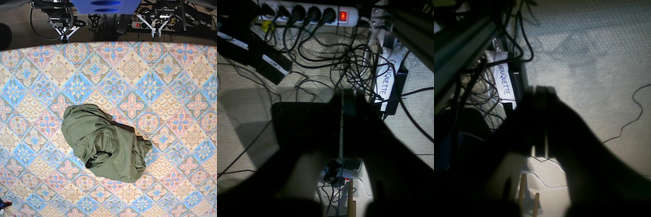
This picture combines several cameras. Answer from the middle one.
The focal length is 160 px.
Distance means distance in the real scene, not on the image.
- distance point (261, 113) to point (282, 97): 12.2 cm
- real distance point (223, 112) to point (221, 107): 2.3 cm
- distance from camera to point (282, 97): 63.8 cm
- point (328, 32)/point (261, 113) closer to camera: point (328, 32)
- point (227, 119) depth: 73.5 cm
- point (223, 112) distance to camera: 71.5 cm
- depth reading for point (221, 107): 70.1 cm
